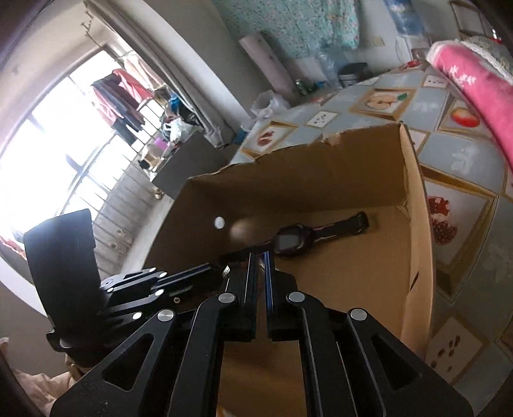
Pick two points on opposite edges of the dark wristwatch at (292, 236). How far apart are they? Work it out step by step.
Physical span ≈ 4.1 cm
Edge pixels: (289, 225), (298, 255)
Span in pixels = √((298 − 289)² + (255 − 225)²) = 31 px
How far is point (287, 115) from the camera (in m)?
0.490
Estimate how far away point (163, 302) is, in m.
0.112
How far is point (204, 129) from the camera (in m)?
1.700
